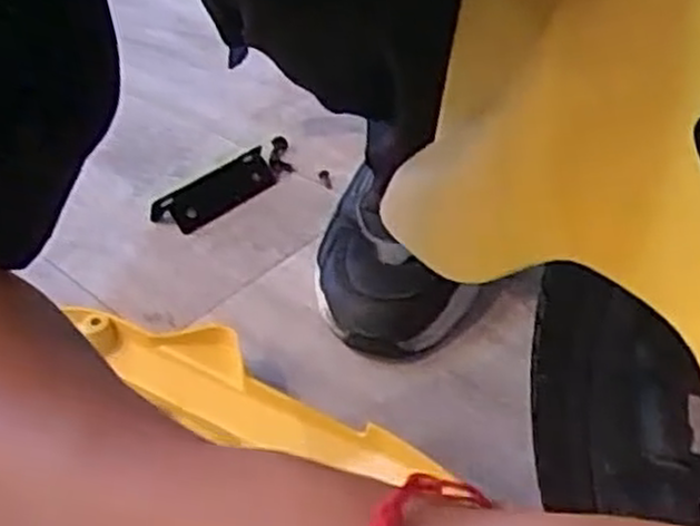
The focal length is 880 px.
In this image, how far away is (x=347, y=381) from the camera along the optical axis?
53.7cm

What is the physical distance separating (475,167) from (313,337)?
12.15 inches

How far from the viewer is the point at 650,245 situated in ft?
0.691

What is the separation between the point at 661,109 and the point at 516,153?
5.4cm

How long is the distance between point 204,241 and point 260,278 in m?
0.087

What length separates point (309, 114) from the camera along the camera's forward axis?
2.617 ft

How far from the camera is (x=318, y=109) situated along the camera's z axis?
0.802 meters

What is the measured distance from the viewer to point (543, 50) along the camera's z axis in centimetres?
24.3

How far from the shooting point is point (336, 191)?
2.293 feet

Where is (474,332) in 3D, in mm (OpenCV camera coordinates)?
(80, 45, 569)

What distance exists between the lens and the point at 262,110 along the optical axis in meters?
0.782

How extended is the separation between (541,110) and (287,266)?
0.396 meters

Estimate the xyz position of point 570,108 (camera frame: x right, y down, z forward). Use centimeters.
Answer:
(5.8, -4.1, 23.4)

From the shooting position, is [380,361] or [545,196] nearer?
[545,196]

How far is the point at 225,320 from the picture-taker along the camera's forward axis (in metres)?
0.584

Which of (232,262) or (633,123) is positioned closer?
(633,123)

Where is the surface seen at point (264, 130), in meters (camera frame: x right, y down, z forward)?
(-0.075, -0.116, 0.772)

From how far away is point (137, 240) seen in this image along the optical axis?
0.652m

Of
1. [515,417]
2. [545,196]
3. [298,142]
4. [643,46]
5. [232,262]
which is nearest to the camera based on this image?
[643,46]

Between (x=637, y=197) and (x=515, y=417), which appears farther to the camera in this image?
(x=515, y=417)

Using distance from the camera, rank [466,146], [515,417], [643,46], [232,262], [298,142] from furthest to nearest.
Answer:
[298,142] > [232,262] > [515,417] > [466,146] > [643,46]

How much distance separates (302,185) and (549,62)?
47.3cm

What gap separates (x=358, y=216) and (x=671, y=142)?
1.252ft
